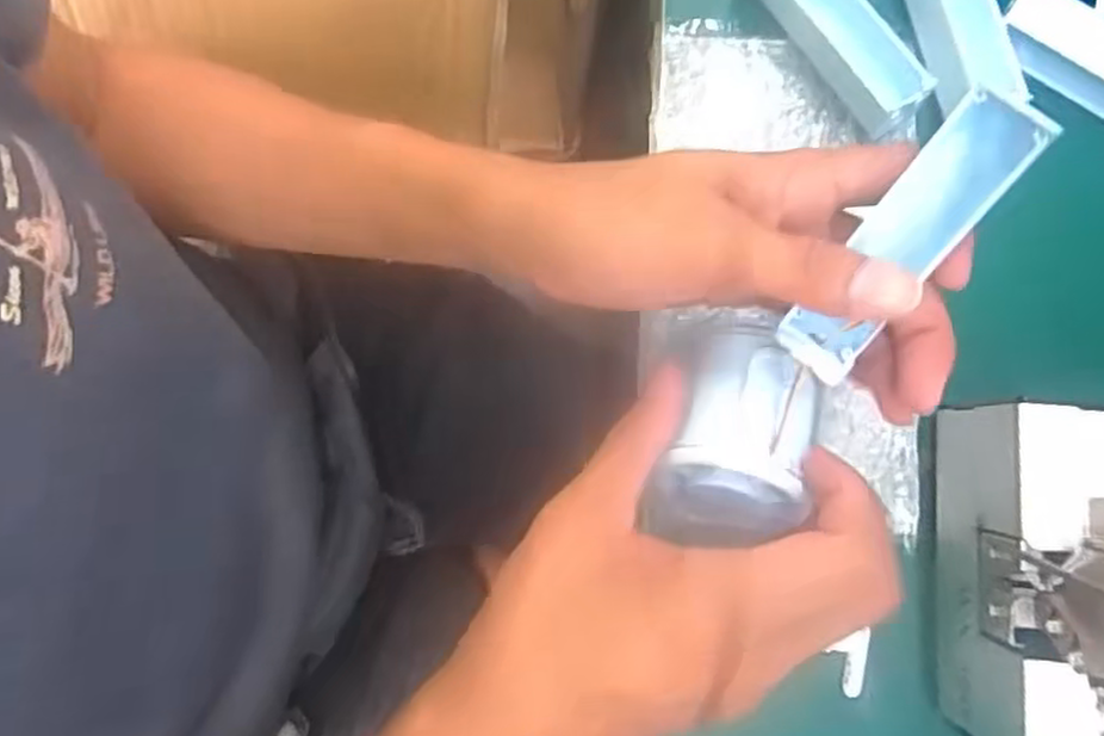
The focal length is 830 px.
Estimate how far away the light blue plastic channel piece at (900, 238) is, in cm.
26.2
